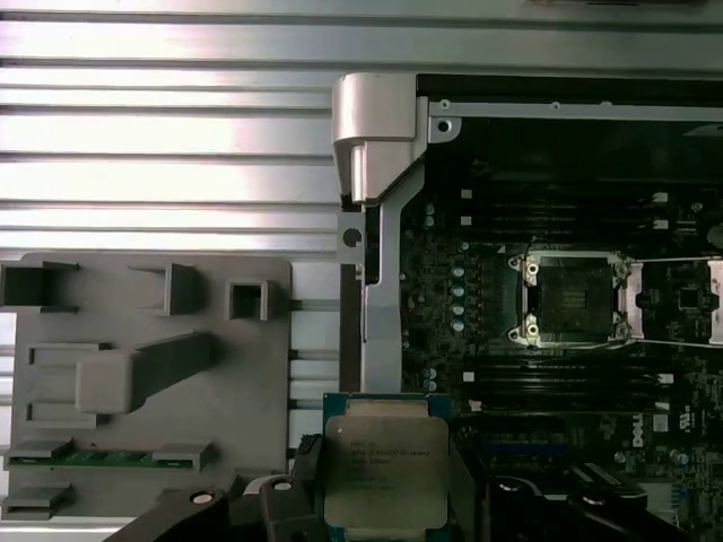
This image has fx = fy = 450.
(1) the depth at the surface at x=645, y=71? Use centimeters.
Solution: Roughly 37.6 centimeters.
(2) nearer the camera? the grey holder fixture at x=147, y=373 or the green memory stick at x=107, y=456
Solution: The grey holder fixture is nearer the lens.
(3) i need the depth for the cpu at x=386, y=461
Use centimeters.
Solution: 15.3 centimeters.
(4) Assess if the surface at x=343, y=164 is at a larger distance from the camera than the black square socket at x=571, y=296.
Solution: no
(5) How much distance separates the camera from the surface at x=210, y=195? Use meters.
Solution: Approximately 0.366 meters.
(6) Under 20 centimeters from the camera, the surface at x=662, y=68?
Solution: no
